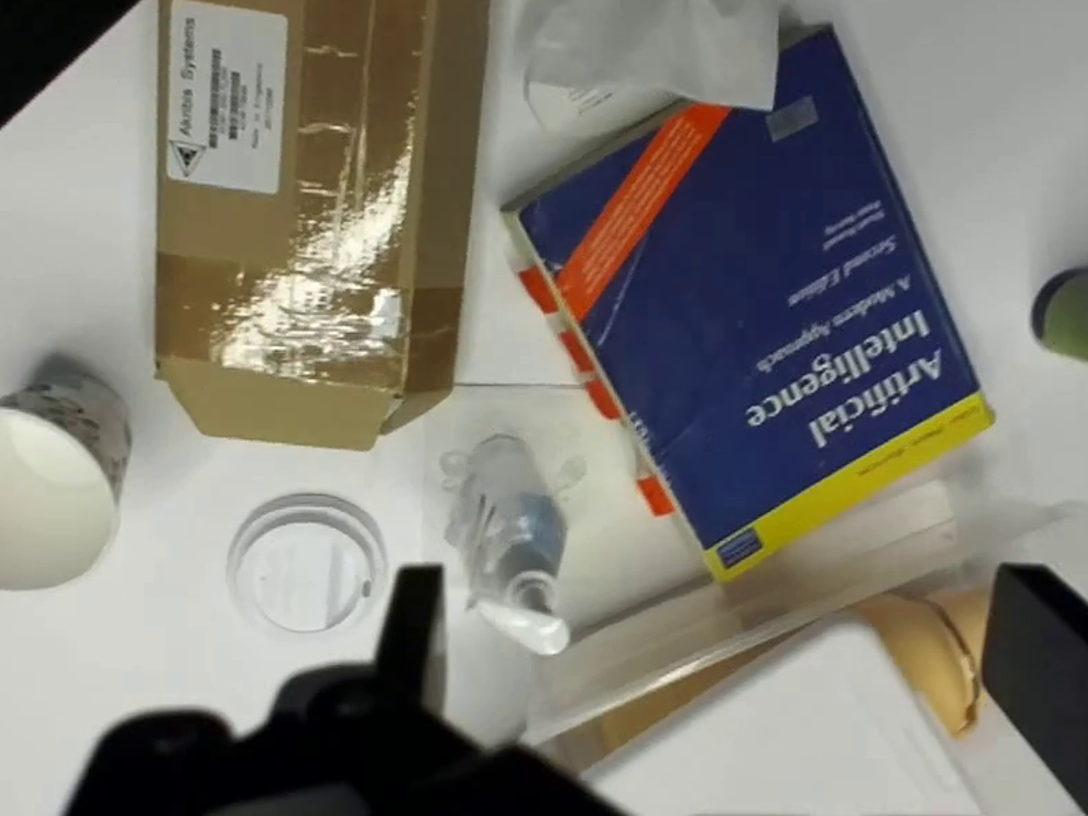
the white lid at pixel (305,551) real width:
8.7 centimetres
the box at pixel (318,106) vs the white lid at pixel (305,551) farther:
The white lid
